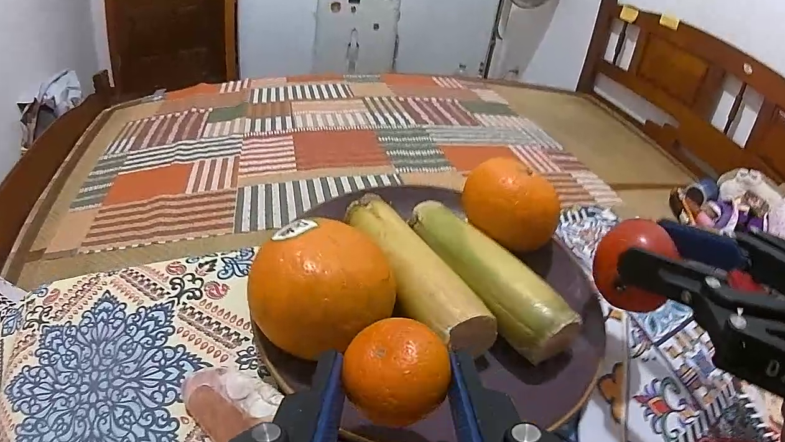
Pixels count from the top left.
(1) Numbering the items starting from the image's left edge, which gets number 1, the orange seen at (395,366) or the red tomato seen at (644,235)?
Solution: the orange
(2) Assuming they are the same real size, which would fill more of this camera's frame, the orange seen at (395,366) or the red tomato seen at (644,235)?
Solution: the orange
(3) To tow the orange seen at (395,366) farther from the red tomato seen at (644,235), which way should the robot drag it, right or left?
Solution: left
(4) To focus on the orange seen at (395,366) instead of the red tomato seen at (644,235), should a photographer set the lens nearer or farther?
Solution: nearer
